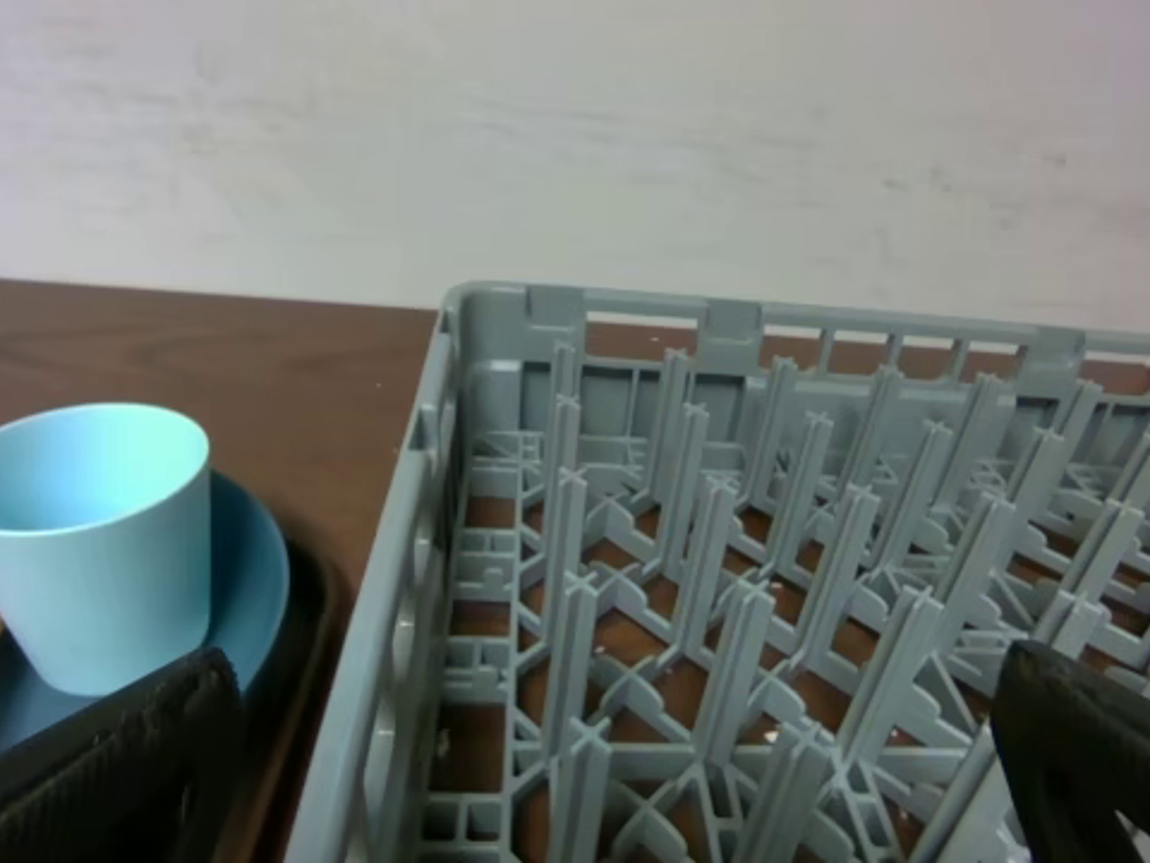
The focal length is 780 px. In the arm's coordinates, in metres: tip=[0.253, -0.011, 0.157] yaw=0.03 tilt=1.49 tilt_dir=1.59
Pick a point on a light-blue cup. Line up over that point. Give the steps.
Light-blue cup: pixel (80, 564)
Going straight down, the gripper lands: below the image
Gap right in the image ≈ -0.149 m
Gap up in the image ≈ 0.115 m
Image right, in the arm's axes = (cos(yaw), sin(yaw)) = (cos(0.03), sin(0.03)) = (1.000, 0.030)
Image up, in the arm's axes = (-sin(yaw), cos(yaw)) = (-0.030, 1.000)
Move = gap right * image right + gap up * image up = -0.149 * (1.000, 0.030) + 0.115 * (-0.030, 1.000) = (-0.152, 0.111) m
New position = tip + move = (0.253, -0.011) + (-0.152, 0.111) = (0.101, 0.100) m
Distance to move = sqrt((-0.152)^2 + 0.111^2) = 0.188 m
Lined up before moving (within 0.02 m)? 0.188 >= 0.02, so no
